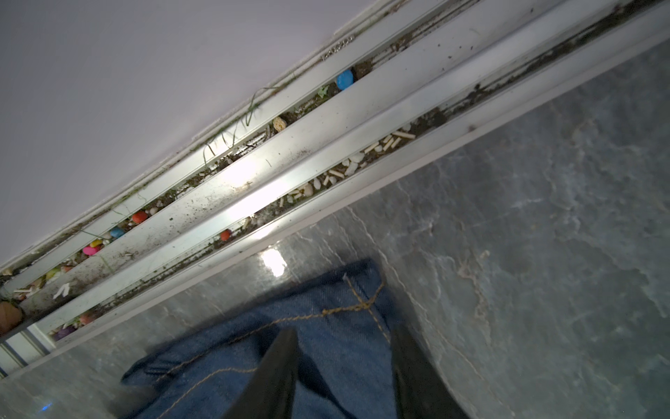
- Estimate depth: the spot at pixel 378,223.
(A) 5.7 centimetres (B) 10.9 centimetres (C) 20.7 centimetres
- (B)
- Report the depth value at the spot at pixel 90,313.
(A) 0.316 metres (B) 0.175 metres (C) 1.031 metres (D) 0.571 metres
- (B)
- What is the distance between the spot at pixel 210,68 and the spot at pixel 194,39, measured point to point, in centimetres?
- 1.5 centimetres
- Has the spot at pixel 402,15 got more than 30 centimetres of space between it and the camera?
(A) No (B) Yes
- (A)
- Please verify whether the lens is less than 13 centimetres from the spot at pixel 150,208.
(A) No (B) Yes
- (A)
